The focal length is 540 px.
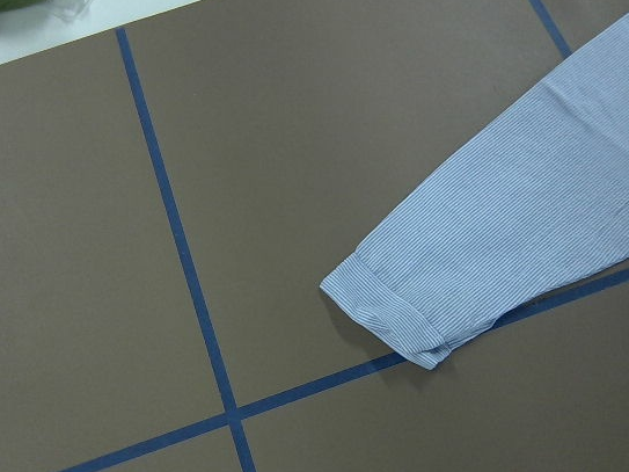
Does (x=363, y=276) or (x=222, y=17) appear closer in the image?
(x=363, y=276)

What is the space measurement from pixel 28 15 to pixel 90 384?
0.489 m

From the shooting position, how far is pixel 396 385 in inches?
17.19

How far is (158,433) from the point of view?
0.426 meters

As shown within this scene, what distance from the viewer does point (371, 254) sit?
18.41 inches

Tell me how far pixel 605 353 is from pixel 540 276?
0.257 feet

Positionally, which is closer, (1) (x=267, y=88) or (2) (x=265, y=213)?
(2) (x=265, y=213)

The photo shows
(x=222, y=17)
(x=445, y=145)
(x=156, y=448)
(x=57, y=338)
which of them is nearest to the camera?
(x=156, y=448)

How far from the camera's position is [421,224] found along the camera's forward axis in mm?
477

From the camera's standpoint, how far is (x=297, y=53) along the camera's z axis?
53.4 centimetres

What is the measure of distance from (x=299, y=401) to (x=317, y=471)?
0.055m

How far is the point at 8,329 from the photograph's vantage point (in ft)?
1.487

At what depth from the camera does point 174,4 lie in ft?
2.177

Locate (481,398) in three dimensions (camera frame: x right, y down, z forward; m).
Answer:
(0.134, 0.130, 0.433)

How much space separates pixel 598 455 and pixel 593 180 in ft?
0.760

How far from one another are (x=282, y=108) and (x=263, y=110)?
1.8 cm

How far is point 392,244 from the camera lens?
47.1cm

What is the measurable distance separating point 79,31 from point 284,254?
1.363 feet

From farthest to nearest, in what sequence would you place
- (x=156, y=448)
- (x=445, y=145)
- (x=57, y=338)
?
(x=445, y=145) > (x=57, y=338) > (x=156, y=448)

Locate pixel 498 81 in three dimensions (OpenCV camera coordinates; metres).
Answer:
(0.174, -0.145, 0.522)

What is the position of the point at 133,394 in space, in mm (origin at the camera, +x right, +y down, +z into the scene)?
(-149, 131, 435)

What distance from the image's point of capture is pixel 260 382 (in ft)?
1.437

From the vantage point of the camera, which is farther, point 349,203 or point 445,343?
point 349,203
